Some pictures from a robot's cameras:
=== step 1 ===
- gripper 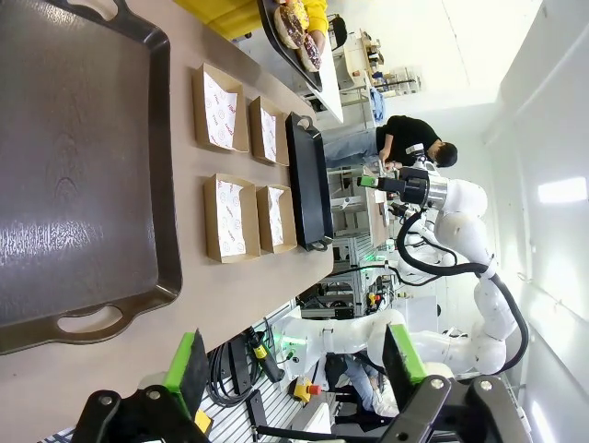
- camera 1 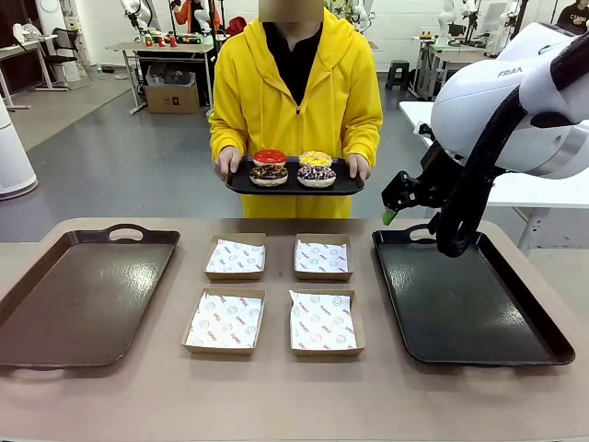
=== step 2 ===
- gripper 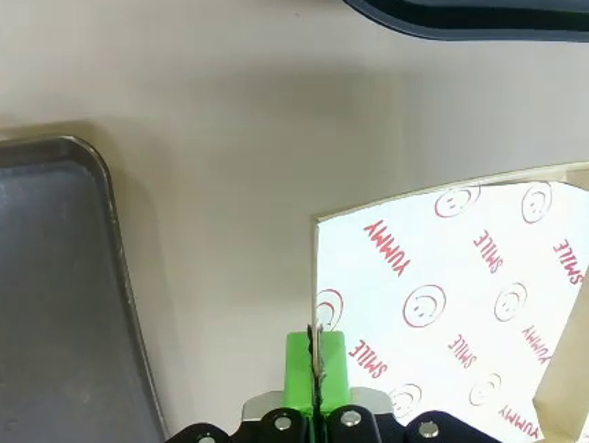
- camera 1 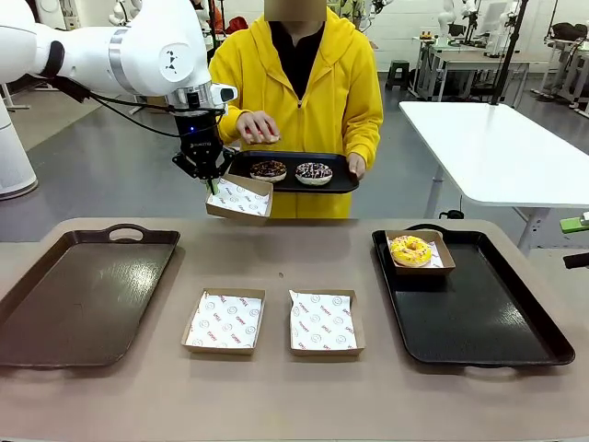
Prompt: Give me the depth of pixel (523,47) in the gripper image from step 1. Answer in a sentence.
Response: The camera sees pixel (523,47) in the gripper image from step 1 at a depth of 2.21 m.

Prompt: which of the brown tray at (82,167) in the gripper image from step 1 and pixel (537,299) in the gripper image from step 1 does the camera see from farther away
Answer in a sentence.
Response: Looking at the brown tray at (82,167) in the gripper image from step 1 and pixel (537,299) in the gripper image from step 1, the one further back is pixel (537,299) in the gripper image from step 1.

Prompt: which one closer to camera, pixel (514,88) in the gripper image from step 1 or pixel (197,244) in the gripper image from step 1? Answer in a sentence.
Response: Comparing pixel (514,88) in the gripper image from step 1 with pixel (197,244) in the gripper image from step 1, the nearer to the camera is pixel (197,244) in the gripper image from step 1.

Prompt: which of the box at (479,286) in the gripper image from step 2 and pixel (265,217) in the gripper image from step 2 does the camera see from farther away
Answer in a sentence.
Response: Measured from the camera, the farther of the box at (479,286) in the gripper image from step 2 and pixel (265,217) in the gripper image from step 2 is pixel (265,217) in the gripper image from step 2.

